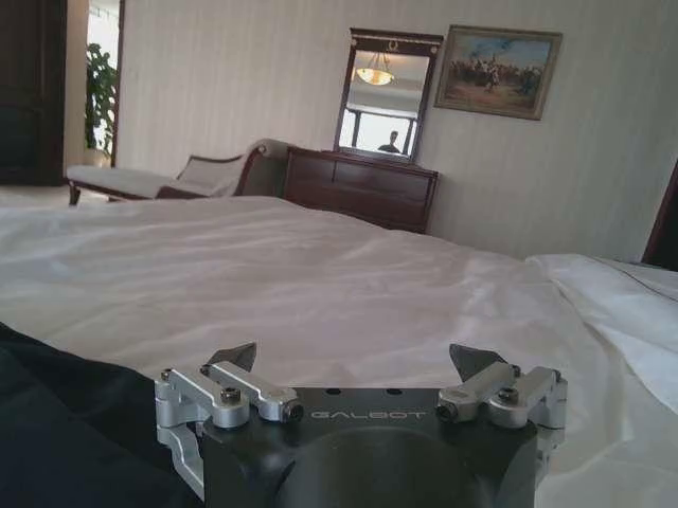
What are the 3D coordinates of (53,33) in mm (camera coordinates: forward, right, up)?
(4212, -2886, 2315)

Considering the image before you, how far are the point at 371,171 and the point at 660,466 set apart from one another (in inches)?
111.04

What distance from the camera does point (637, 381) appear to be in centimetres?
56.2

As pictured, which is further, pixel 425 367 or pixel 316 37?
pixel 316 37

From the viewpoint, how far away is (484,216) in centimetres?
334.9

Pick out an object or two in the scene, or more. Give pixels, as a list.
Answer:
- clothes [75, 423]

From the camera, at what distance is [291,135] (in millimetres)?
3703

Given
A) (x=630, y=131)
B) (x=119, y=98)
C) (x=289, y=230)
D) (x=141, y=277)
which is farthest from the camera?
(x=119, y=98)

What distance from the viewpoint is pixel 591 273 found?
1.020m

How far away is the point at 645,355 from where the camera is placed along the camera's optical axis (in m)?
0.583

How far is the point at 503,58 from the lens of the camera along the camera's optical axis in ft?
10.185

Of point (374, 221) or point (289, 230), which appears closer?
point (289, 230)

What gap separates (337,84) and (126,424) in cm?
359.6

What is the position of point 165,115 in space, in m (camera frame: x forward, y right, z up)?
(4.051, -1.660, 1.403)

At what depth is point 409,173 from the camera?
9.777 feet

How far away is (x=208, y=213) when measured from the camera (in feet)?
3.794

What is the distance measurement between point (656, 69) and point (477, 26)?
1.261 m

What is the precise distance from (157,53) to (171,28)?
0.273m
